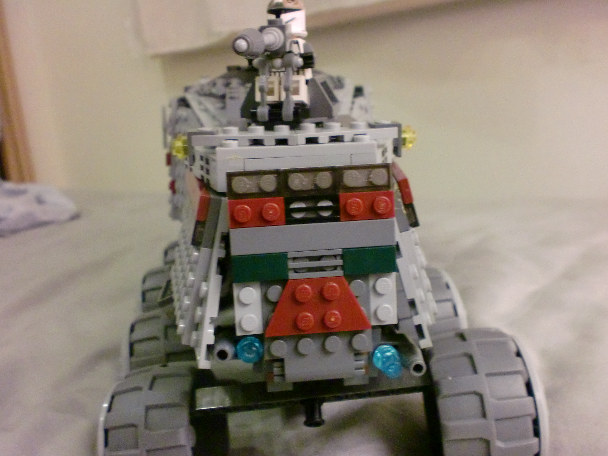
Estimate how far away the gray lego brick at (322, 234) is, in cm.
17.9
